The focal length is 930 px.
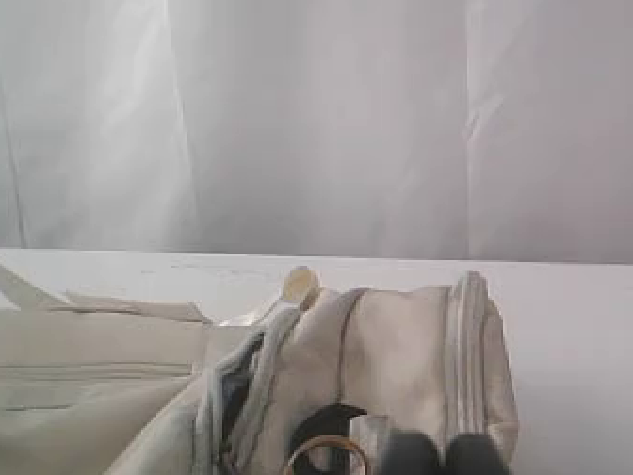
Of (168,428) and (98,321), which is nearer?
(168,428)

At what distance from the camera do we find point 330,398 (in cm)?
36.4

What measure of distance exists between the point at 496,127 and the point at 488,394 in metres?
0.43

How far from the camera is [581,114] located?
73.6 centimetres

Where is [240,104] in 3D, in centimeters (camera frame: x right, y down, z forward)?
(-6.2, -10.9, 78.2)

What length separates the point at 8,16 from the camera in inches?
31.12

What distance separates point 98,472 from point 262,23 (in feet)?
1.42

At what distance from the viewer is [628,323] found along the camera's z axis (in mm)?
625

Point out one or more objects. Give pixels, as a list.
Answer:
- metal ring (324, 466)

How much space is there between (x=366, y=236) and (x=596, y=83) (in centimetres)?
23.2

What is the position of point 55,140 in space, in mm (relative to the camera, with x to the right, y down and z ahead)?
(-219, -82, 826)

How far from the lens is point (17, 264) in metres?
0.76

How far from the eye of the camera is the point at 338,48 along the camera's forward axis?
74.9cm

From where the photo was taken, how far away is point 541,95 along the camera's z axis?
73.5 cm

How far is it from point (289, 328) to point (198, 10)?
0.44 metres

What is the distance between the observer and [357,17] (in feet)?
2.42

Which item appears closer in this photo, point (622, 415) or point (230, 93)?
point (622, 415)

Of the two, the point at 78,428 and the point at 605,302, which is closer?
the point at 78,428
